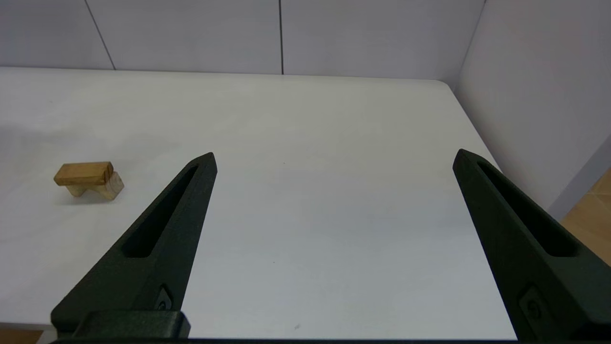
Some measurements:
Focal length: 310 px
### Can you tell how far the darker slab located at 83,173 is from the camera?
Approx. 36.7 centimeters.

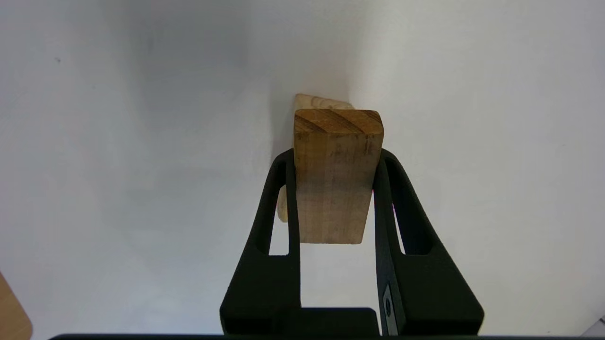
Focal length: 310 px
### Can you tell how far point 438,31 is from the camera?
Approx. 18.1 centimeters.

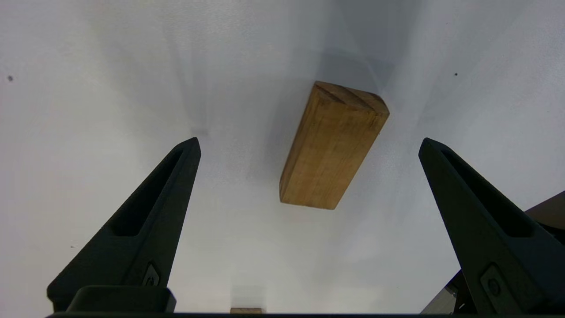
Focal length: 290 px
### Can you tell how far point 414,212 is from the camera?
Approx. 28.6 centimeters.

